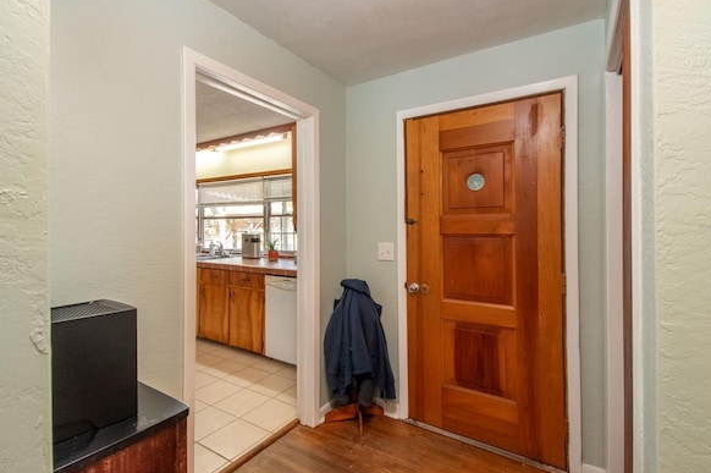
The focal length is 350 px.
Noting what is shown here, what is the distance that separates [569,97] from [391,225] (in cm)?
120

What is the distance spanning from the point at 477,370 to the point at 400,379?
19.9 inches

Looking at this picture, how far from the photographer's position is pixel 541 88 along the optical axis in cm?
184

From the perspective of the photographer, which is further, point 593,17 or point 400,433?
point 400,433

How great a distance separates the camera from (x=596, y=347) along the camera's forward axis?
1.76m

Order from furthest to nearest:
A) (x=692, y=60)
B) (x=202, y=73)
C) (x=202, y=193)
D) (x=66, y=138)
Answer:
(x=202, y=193)
(x=202, y=73)
(x=66, y=138)
(x=692, y=60)

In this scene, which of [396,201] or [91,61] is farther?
[396,201]

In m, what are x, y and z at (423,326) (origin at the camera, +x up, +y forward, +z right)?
(-0.57, 2.22, 0.43)

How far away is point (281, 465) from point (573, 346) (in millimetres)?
1635

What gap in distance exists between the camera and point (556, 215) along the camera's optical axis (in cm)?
182

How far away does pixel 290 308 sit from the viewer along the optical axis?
3041 millimetres

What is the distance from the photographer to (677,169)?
647 mm

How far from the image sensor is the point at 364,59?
82.3 inches

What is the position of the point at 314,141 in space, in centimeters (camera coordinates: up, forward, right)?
(61, 220, -26)

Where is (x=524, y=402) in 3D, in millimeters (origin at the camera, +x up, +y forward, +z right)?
(-900, 1931, 917)

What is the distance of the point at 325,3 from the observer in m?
1.57

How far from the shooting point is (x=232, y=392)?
8.80ft

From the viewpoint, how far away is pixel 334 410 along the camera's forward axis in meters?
2.34

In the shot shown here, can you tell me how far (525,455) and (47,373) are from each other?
219 cm

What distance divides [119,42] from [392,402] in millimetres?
2393

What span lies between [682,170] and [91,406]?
1415 millimetres

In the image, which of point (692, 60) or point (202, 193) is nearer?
point (692, 60)

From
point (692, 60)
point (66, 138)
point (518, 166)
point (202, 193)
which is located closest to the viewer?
point (692, 60)
